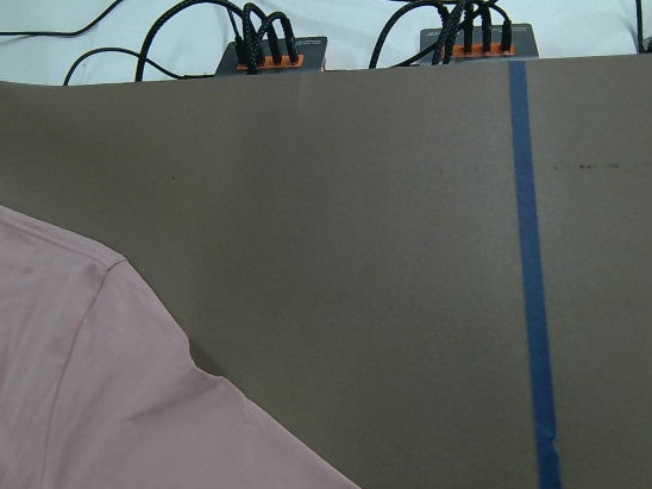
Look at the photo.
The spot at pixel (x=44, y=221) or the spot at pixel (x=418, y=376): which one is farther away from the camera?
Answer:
The spot at pixel (x=44, y=221).
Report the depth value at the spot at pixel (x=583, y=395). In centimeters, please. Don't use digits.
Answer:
Twenty-six centimetres.
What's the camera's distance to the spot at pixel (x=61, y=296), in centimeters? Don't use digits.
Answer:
Thirty-three centimetres.
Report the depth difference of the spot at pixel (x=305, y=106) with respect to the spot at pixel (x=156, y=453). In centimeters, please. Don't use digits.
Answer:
Seven centimetres.
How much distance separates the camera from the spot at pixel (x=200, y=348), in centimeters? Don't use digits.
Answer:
Thirty centimetres.
